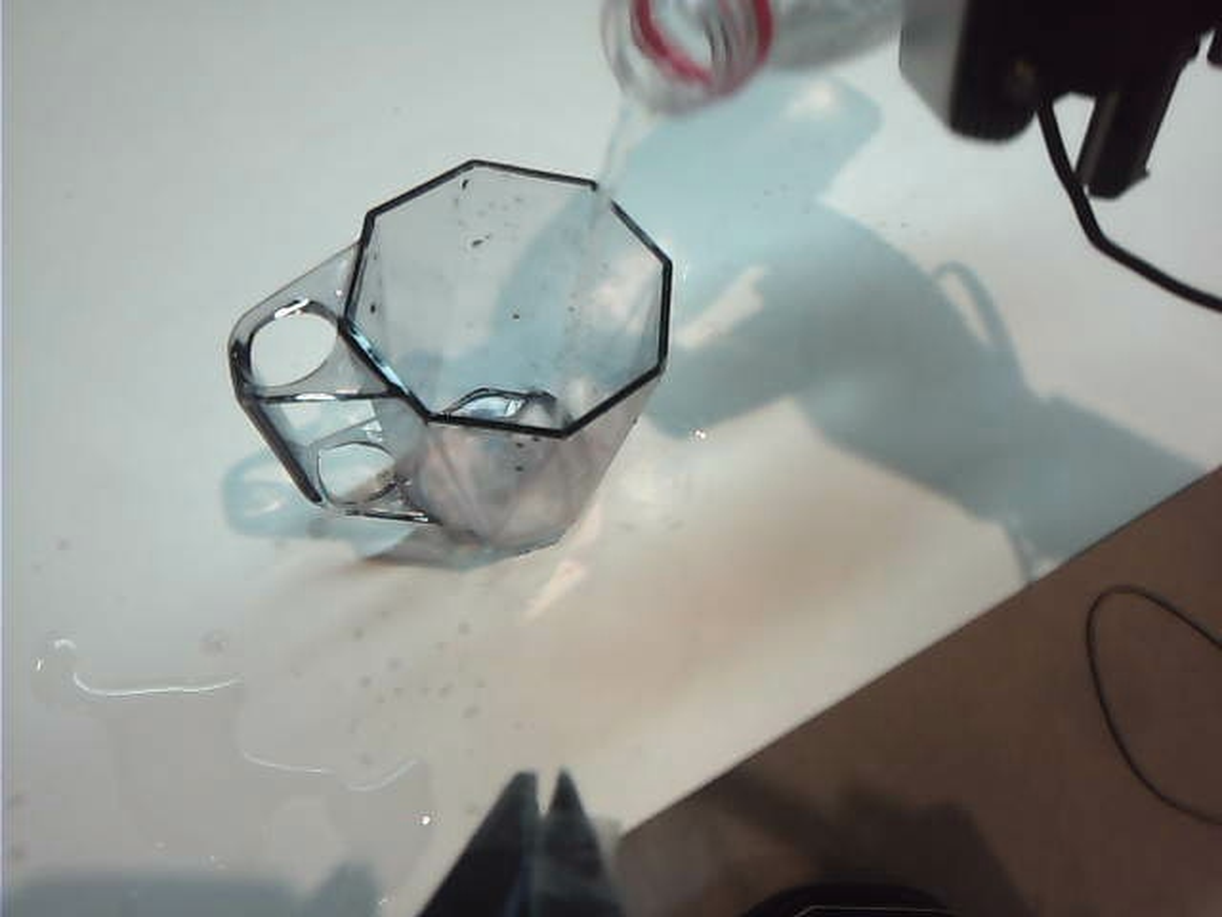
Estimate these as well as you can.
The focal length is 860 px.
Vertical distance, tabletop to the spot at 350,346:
9.8 cm.
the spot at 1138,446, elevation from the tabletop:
0.0 cm.
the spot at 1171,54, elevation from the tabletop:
15.2 cm.
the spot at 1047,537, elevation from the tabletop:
0.0 cm.
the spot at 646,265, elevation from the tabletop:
10.0 cm.
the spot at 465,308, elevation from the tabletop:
4.7 cm.
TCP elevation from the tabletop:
17.4 cm.
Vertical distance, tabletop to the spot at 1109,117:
13.3 cm.
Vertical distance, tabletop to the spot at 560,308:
5.5 cm.
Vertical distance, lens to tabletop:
27.6 cm.
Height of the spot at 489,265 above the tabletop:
7.0 cm.
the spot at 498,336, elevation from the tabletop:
2.7 cm.
